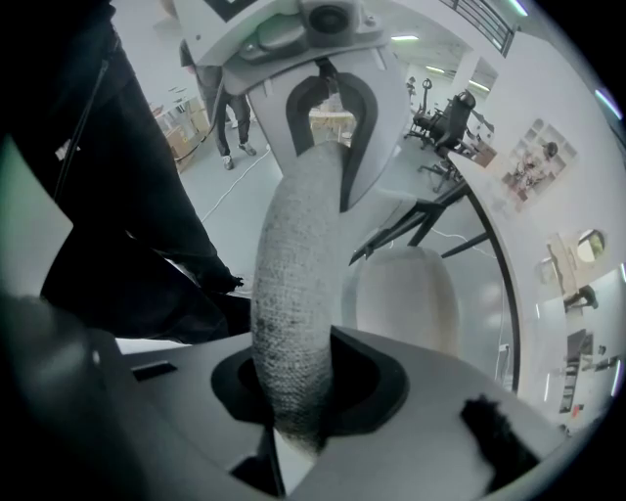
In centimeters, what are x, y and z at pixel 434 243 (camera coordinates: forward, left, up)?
(99.9, -98.2, 5.7)

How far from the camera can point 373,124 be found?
0.071 meters

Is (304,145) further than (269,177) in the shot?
No

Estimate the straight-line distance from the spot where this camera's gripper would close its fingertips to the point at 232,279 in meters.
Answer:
0.728

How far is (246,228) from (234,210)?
207 millimetres

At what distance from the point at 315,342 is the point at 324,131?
221.7 centimetres

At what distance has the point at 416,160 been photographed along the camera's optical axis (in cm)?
156.0

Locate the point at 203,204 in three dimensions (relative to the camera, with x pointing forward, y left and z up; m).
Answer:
(1.014, 0.905, 0.380)

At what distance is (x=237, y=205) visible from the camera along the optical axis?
39.70 inches

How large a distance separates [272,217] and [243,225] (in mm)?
1000

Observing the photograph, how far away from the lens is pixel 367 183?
3.78 inches

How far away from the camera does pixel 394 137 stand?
0.073m

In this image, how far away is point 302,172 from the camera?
82 mm

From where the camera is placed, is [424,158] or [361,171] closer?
[361,171]

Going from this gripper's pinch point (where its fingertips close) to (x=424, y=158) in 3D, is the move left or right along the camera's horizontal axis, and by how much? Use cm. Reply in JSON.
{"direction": "right", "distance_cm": 162.1}

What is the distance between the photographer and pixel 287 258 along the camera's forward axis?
64 millimetres

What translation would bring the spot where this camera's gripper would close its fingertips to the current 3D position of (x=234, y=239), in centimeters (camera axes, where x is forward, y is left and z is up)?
(79.1, 51.9, 12.5)

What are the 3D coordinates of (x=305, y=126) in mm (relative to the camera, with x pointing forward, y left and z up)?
(88, 6, 89)

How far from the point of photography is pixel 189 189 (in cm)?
109.4

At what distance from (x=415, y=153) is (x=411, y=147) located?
0.180 meters

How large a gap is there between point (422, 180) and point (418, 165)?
33.3cm

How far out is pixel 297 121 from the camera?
0.081m

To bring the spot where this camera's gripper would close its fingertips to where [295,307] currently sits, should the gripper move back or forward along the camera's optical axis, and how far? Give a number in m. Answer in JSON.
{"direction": "back", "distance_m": 0.045}

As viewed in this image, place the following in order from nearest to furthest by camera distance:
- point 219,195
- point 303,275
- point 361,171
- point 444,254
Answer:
point 303,275 < point 361,171 < point 444,254 < point 219,195

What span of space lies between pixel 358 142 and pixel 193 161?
7.167ft

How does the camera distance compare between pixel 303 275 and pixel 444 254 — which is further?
pixel 444 254

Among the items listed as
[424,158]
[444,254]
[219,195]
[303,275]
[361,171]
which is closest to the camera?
[303,275]
